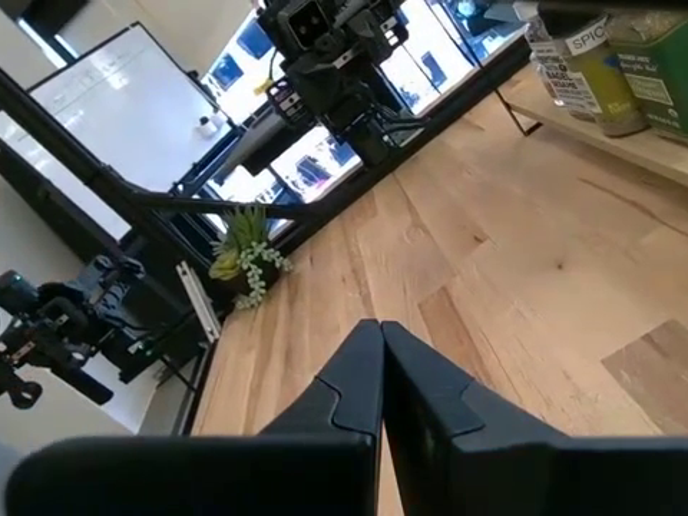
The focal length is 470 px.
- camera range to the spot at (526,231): 393 millimetres
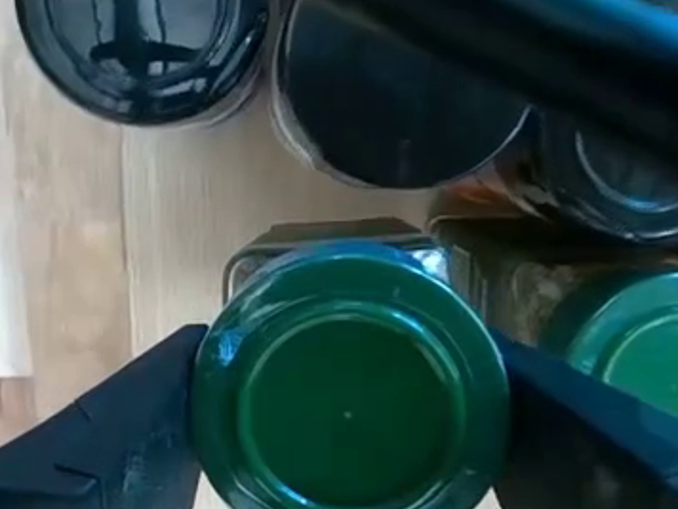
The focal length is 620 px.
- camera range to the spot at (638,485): 64 millimetres
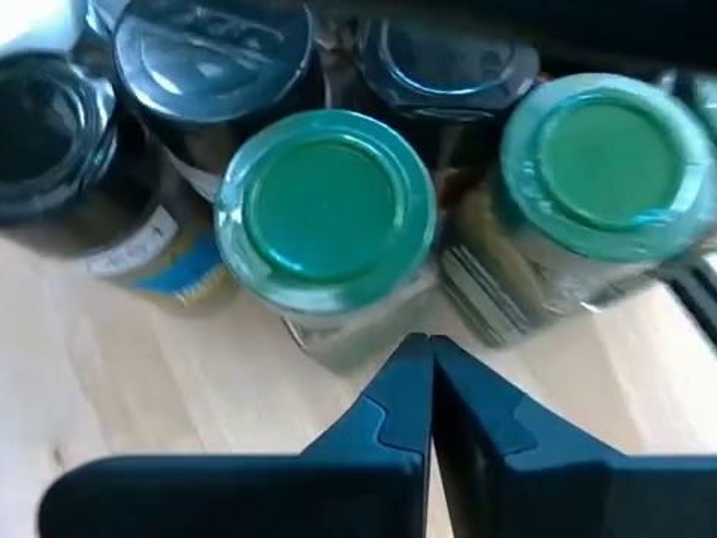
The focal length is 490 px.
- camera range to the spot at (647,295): 191 millimetres
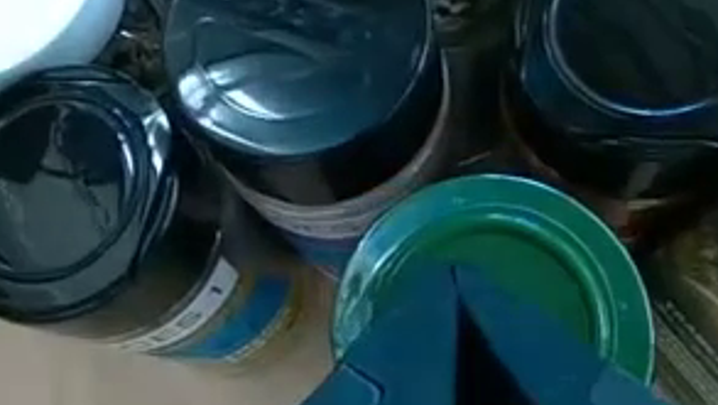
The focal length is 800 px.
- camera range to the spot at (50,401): 266 millimetres
